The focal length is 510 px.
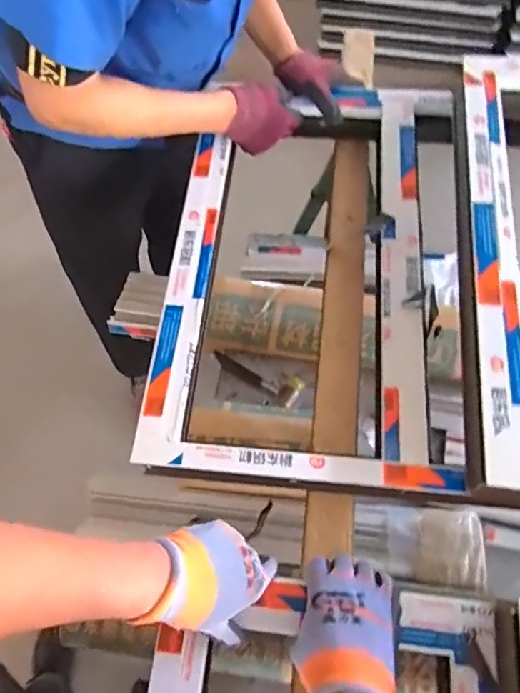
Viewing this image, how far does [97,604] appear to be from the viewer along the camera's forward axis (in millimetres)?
386

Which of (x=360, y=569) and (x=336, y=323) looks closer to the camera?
(x=360, y=569)

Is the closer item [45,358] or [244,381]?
[244,381]

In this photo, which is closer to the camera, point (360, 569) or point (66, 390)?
point (360, 569)

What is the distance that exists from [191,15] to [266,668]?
78.7cm

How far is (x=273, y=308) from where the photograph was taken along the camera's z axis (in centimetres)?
89.6

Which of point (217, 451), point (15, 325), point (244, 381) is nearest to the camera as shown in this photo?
point (217, 451)

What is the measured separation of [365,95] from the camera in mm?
840

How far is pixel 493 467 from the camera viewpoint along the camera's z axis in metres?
0.50

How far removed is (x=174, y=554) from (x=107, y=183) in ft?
2.47

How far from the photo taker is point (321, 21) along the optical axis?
208.3 centimetres

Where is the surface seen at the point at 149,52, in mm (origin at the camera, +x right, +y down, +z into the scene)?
(-134, -357, 619)

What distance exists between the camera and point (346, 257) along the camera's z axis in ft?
2.51

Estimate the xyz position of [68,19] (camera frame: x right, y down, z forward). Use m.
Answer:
(-0.173, -0.296, 0.462)

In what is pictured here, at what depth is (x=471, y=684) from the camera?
0.48 metres

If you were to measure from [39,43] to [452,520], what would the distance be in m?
0.77

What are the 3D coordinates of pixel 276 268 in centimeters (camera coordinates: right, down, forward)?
(3.3, -15.2, 99.9)

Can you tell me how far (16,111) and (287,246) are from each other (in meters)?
0.53

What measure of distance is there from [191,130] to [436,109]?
16.29 inches

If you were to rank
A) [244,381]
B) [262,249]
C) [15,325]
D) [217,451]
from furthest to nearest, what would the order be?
[15,325], [262,249], [244,381], [217,451]

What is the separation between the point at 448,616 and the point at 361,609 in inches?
3.94

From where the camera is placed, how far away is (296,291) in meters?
0.93

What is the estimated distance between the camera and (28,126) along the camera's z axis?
30.12 inches
